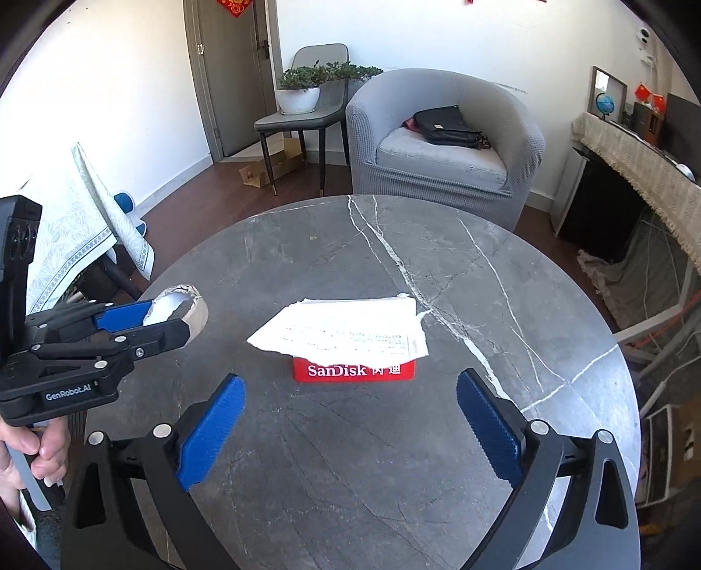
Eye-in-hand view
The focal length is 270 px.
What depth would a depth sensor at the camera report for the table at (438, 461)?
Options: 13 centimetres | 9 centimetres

13 centimetres

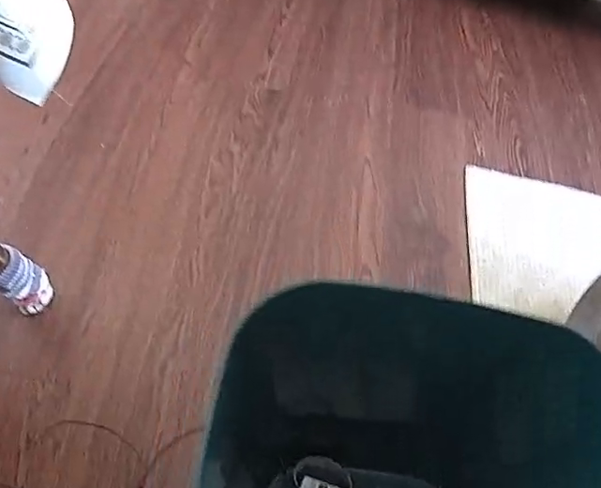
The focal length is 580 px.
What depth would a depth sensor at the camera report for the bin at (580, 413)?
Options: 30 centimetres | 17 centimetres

30 centimetres

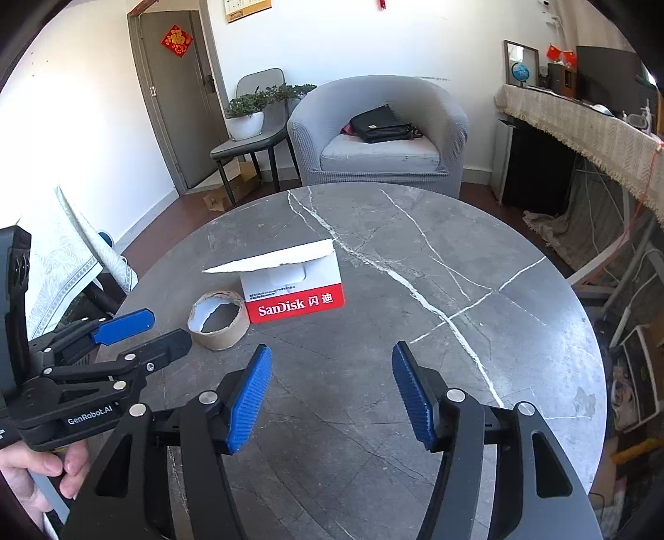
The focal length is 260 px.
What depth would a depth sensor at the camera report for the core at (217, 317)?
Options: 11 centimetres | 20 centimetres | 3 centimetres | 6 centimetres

20 centimetres

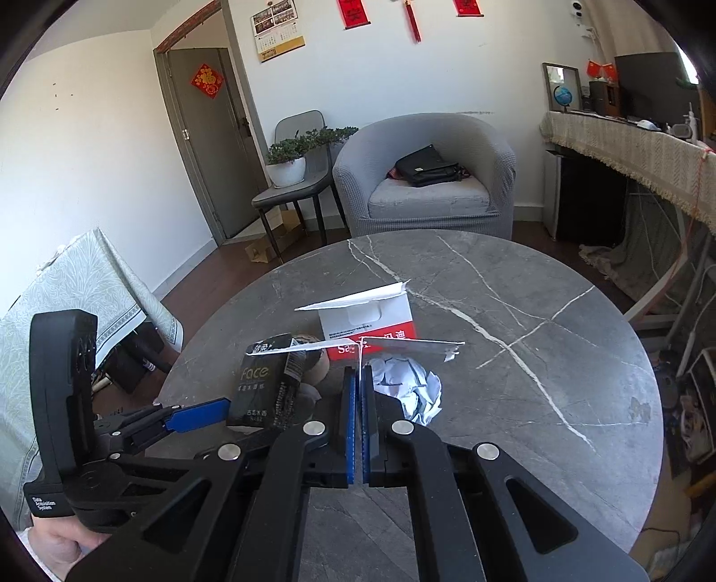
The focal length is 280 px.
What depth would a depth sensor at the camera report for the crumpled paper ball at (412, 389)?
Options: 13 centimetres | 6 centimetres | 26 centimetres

13 centimetres

